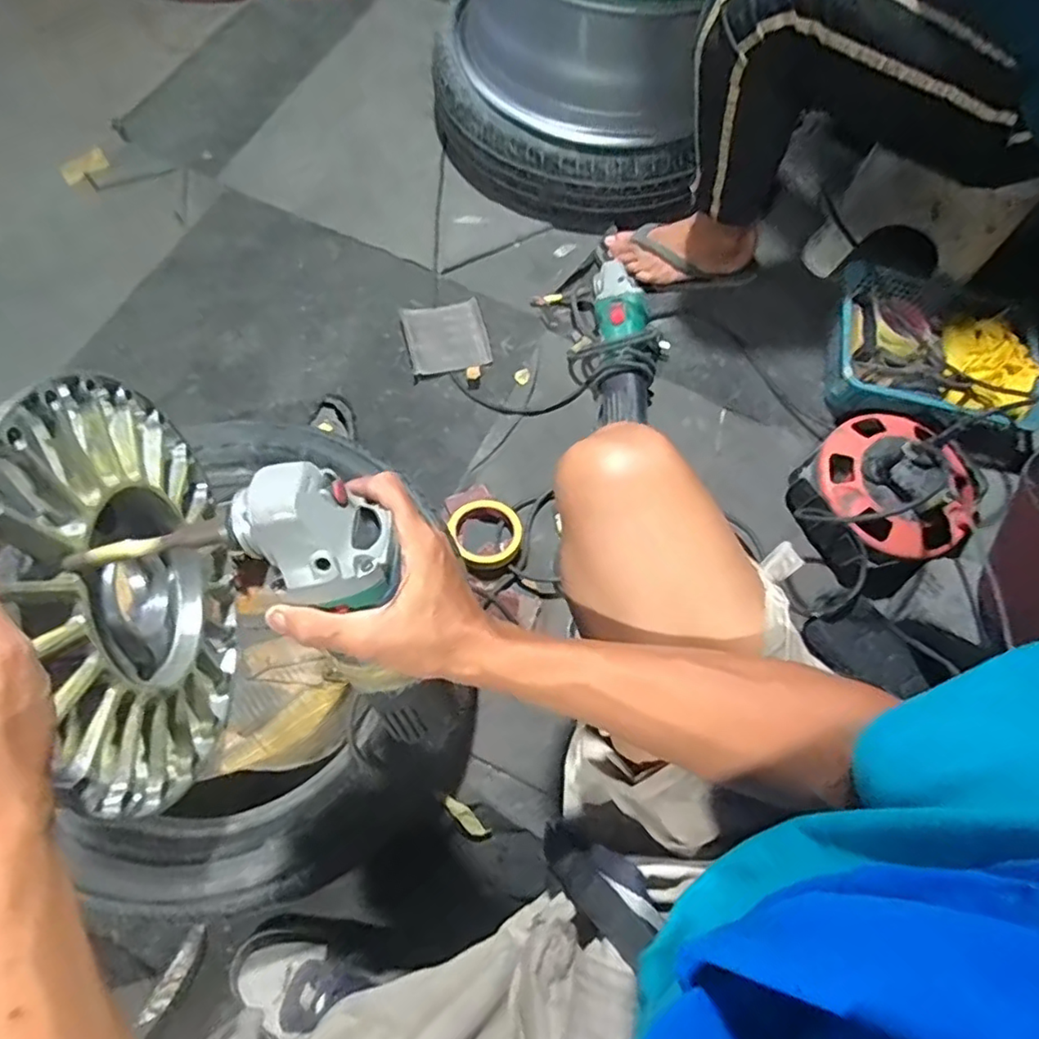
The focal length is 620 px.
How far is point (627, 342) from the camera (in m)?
0.863
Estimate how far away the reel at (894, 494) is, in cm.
81.2
